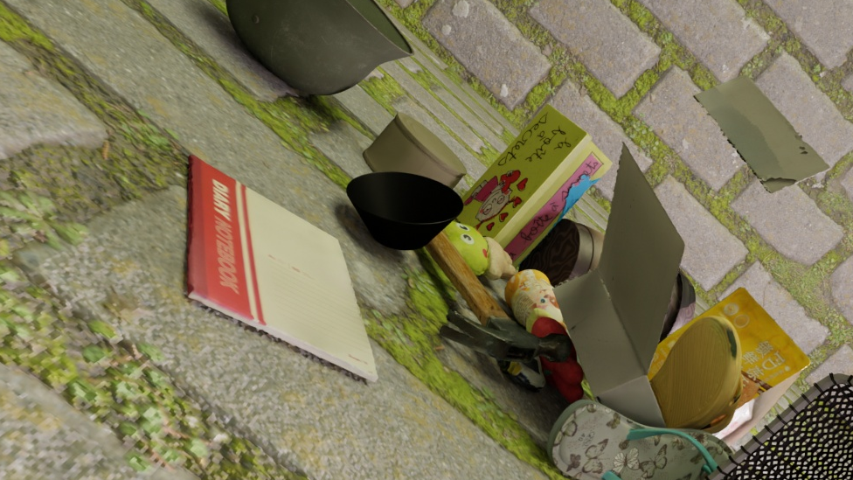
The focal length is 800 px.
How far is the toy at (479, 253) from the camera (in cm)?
102.8
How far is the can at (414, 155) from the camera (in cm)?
111.4
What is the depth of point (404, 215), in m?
0.841
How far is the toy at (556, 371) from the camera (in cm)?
90.2
